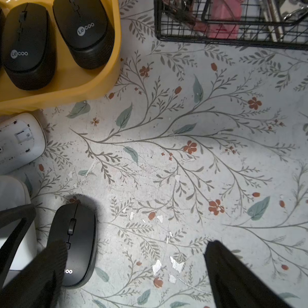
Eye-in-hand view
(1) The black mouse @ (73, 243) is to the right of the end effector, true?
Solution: No
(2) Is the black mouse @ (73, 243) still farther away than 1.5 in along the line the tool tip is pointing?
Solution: Yes
